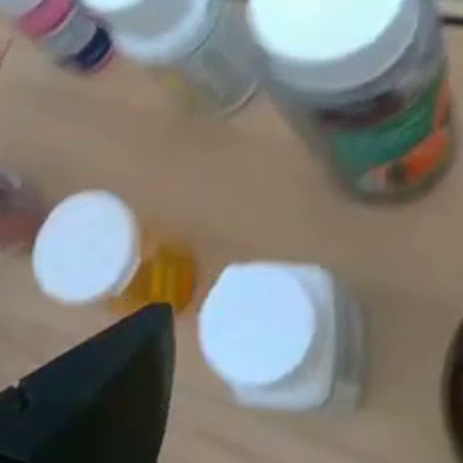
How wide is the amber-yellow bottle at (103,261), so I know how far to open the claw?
0.038 m

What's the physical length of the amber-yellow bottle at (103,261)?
0.072 m

